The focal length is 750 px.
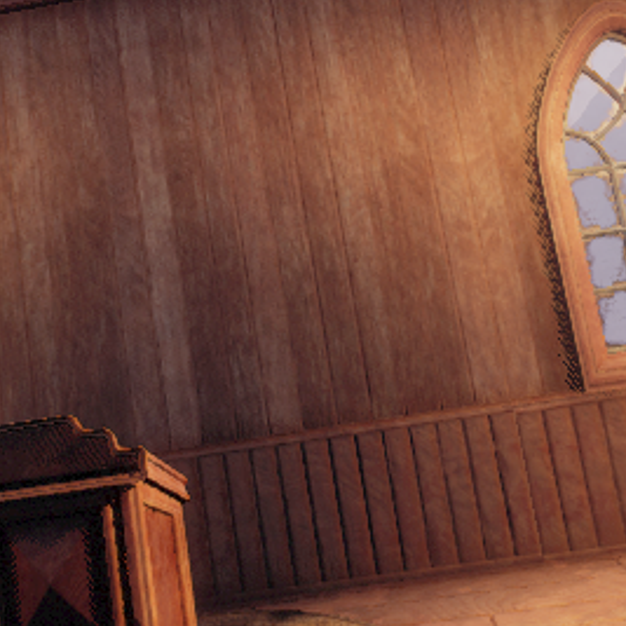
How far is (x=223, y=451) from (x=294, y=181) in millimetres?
1642

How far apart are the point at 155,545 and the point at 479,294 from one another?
2499 mm

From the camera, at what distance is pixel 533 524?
14.7 feet

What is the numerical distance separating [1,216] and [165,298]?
1.18 m

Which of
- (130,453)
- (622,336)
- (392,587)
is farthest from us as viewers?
(622,336)

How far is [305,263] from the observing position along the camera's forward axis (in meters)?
4.53

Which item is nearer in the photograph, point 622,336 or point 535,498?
point 535,498

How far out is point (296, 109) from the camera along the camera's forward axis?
451 centimetres

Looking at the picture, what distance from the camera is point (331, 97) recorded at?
4504 mm

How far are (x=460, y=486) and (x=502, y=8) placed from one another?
2.85 m

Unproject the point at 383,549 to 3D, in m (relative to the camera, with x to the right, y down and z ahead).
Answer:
(0.38, 1.29, 4.50)

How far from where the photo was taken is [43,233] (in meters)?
4.59

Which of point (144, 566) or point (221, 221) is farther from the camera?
point (221, 221)

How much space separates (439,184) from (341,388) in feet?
4.42

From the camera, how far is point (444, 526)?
4.49 m

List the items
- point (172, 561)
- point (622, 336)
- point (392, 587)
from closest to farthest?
point (172, 561) → point (392, 587) → point (622, 336)

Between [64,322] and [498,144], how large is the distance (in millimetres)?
2850

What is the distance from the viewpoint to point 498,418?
4469 millimetres

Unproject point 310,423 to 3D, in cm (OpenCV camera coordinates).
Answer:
(-2, 61, 455)

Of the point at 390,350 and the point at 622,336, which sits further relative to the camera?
the point at 622,336

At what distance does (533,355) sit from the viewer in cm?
449

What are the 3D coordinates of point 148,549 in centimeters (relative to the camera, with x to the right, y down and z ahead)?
(-53, 73, 253)

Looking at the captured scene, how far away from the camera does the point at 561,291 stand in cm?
447
